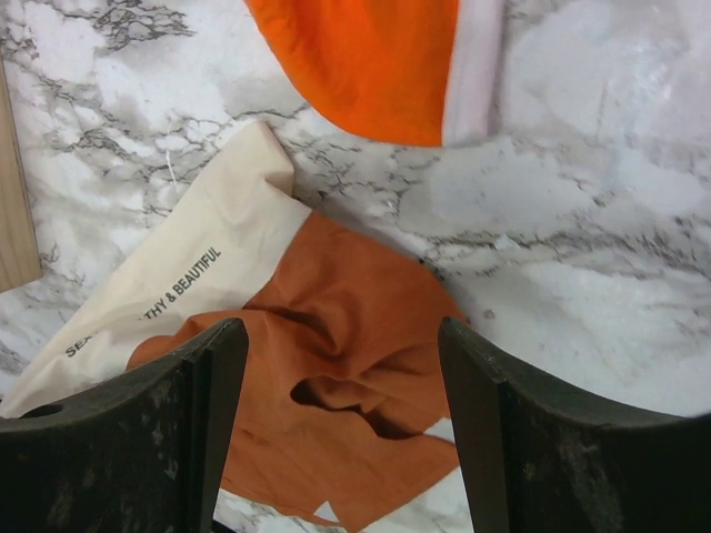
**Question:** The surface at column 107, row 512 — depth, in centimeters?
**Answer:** 6.9 centimeters

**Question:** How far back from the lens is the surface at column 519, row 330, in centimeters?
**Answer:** 21.0 centimeters

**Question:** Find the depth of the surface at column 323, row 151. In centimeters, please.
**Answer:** 21.7 centimeters

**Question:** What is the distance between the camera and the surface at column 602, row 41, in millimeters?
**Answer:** 159 millimeters

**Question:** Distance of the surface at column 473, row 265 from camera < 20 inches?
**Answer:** yep

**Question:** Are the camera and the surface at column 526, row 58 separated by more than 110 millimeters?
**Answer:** yep

